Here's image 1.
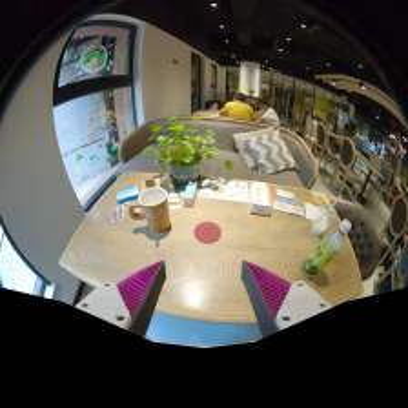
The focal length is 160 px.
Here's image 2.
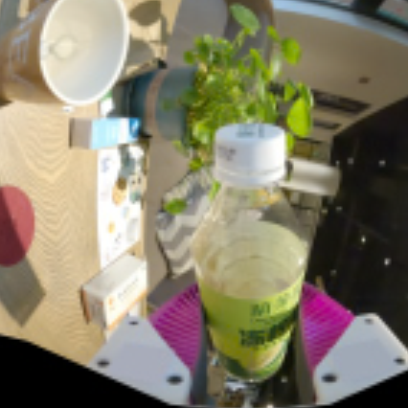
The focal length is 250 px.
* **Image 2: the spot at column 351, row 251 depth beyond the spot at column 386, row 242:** 122.7 centimeters
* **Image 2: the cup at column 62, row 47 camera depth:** 16.0 centimeters
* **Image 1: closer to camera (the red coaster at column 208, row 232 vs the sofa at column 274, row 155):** The red coaster
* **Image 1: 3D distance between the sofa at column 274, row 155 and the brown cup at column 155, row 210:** 118.5 centimeters
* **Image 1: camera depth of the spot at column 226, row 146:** 154.7 centimeters
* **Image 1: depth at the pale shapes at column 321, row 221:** 46.7 centimeters
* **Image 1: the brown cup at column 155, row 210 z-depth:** 43.3 centimeters
